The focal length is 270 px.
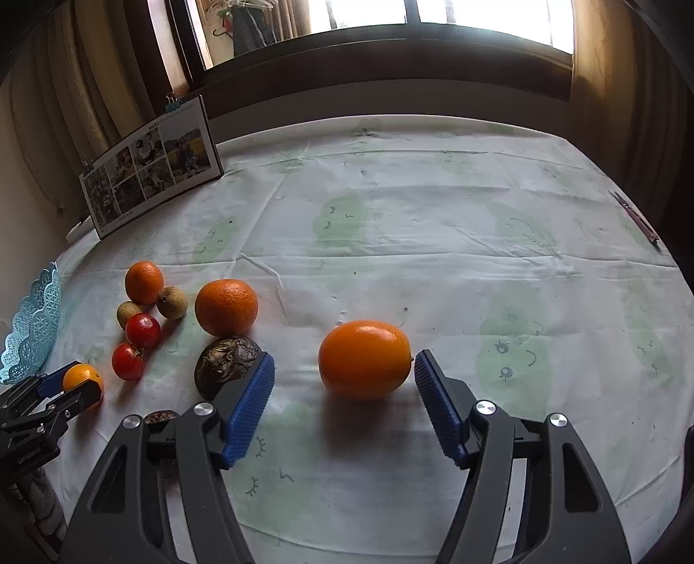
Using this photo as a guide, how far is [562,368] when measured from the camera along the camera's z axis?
103 mm

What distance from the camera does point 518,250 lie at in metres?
0.16

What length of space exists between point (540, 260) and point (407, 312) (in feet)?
0.36

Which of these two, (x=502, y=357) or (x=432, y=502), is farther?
(x=502, y=357)

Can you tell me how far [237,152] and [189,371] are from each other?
38.8 centimetres

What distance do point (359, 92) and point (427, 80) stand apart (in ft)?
0.57

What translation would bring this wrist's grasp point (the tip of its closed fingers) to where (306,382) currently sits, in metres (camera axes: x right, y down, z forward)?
(-0.021, 0.013, 0.001)

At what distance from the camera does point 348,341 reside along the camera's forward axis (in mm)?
109

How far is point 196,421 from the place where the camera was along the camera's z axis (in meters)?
0.06

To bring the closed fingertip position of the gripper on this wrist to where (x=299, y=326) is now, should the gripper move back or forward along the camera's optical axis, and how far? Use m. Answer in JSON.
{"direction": "forward", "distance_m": 0.024}

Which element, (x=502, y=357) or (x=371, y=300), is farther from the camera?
(x=371, y=300)

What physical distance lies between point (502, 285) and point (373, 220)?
111mm

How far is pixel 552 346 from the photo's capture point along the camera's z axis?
0.11 metres

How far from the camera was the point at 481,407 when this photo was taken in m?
0.07

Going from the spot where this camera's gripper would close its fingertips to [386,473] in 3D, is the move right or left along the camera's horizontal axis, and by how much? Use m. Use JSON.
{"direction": "right", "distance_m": 0.017}

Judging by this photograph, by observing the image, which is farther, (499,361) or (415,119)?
(415,119)

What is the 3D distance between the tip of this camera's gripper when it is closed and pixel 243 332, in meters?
0.06

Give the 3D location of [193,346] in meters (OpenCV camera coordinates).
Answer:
(-0.102, 0.041, 0.156)

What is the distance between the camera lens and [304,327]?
0.500 ft

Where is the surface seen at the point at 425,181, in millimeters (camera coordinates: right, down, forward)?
(79, -102, 238)

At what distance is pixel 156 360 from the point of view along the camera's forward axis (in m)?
0.15

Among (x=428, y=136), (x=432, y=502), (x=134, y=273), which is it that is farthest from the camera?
(x=428, y=136)

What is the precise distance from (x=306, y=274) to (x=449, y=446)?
139 millimetres

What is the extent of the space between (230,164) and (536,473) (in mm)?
479

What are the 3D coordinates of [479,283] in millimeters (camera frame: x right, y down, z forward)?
(84, -2, 151)

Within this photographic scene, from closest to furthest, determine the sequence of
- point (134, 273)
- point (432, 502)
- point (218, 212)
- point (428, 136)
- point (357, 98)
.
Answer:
point (432, 502)
point (134, 273)
point (218, 212)
point (428, 136)
point (357, 98)

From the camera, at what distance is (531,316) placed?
0.421 ft
